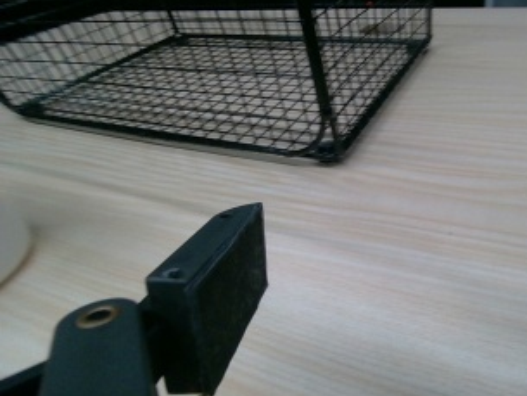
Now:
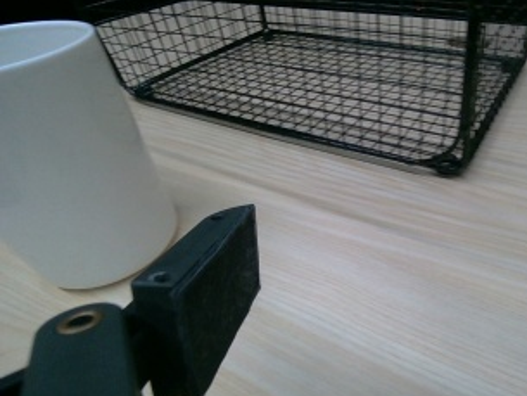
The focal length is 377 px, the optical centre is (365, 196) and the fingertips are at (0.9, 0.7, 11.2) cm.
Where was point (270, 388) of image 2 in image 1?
out of view
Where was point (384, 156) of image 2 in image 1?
[264, 151]
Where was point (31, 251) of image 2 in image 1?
out of view
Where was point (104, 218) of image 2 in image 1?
out of view
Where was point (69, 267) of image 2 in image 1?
out of view
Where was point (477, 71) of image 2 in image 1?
[327, 54]
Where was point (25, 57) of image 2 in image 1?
out of view
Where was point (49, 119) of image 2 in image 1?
out of view
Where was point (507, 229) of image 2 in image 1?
[377, 212]
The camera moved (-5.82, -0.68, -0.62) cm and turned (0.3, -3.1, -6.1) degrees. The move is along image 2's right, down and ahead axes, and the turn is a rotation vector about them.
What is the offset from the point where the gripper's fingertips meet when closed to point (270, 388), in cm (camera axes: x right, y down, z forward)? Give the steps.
In image 1: out of view, so can't triangulate
Estimated depth ≈ 13.8 cm
Right of the camera = (x - centre x) × depth / focal length = (270 - 365) × 13.8 / 377 = -3.5 cm
Down from the camera = (y - centre y) × depth / focal length = (388 - 196) × 13.8 / 377 = 7.0 cm
From the fingertips = (right, down, depth) - fingertips = (-3.5, 7.0, 13.8) - (0.9, 0.7, 11.2) = (-4.4, 6.3, 2.6) cm
Is that point where the fingertips would close? no
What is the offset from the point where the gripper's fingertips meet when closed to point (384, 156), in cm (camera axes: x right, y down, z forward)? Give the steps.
In image 1: (264, 151)
Lens distortion: small
With the camera's turn undone = (264, 151) rotated by (-0.3, 3.1, 6.1) degrees = (291, 144)
Disparity in x = 291 - 384 = -93 px
Pixels from centre = 291 - 365 = -74 px
Depth = (focal length × move right - pixels from centre × move ahead) / disparity = (377 × (-5.82) - (-74) × (-0.62)) / (-93) = (-2194.14 - 45.88) / (-93) = -2240.02 / (-93) = 24.1 cm
Right of the camera = (x - centre x) × depth / focal length = (384 - 365) × 24.1 / 377 = 1.2 cm
Down from the camera = (y - centre y) × depth / focal length = (156 - 196) × 24.1 / 377 = -2.6 cm
From the fingertips = (right, down, depth) - fingertips = (1.2, -2.6, 24.1) - (0.9, 0.7, 11.2) = (0.3, -3.3, 12.9) cm
Is that point where the fingertips would close? no
